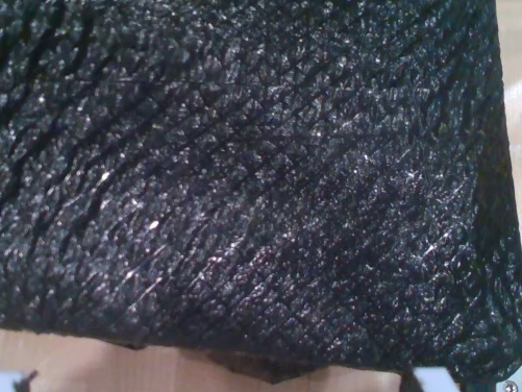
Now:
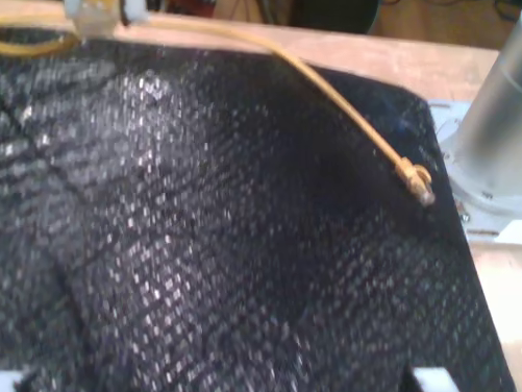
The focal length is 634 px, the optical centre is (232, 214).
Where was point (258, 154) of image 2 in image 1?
out of view
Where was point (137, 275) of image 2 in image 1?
out of view
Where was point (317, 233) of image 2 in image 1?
out of view
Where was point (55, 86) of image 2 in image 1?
out of view
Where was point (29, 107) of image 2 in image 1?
out of view
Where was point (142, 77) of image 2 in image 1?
out of view
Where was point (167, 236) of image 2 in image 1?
out of view
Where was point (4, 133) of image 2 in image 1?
out of view
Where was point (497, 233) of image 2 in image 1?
out of view
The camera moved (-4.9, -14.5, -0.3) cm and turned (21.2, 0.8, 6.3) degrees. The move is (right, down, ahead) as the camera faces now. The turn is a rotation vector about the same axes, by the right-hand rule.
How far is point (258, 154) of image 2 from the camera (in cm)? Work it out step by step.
Same point in image 1: out of view, so can't triangulate
Depth by eye ~ 47.9 cm
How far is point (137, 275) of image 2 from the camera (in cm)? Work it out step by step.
Same point in image 1: out of view, so can't triangulate
Depth by eye ~ 40.1 cm
